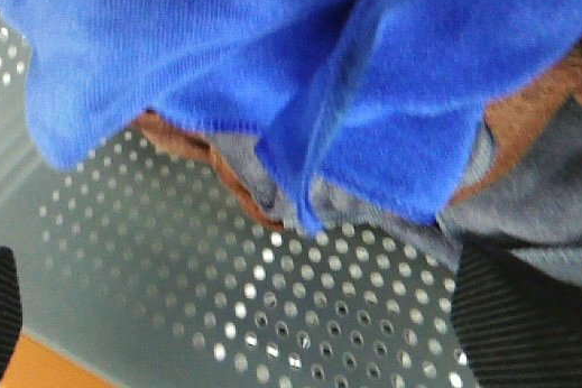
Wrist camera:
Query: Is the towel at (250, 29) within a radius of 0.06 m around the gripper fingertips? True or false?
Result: False
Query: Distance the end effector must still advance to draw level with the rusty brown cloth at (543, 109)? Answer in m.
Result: It's 0.071 m.
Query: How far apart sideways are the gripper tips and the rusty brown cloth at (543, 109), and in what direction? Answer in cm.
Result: Probably 10.1 cm to the right.
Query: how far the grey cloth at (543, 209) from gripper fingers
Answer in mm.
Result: Approximately 136 mm.
